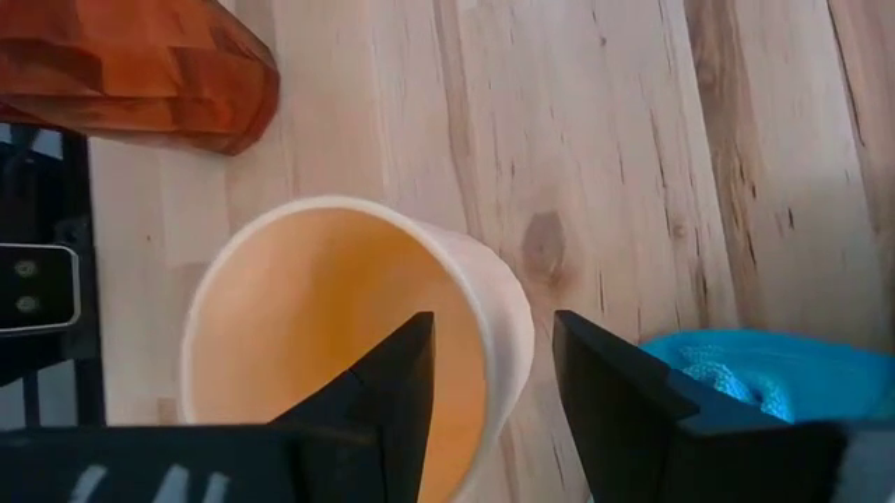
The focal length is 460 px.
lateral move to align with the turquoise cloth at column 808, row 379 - Right by 103 mm.
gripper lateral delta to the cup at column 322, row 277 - Left by 51 mm.
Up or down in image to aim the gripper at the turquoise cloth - Down.
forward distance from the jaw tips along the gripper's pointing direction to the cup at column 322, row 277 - 28 mm.
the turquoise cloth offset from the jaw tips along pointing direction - 27 mm.
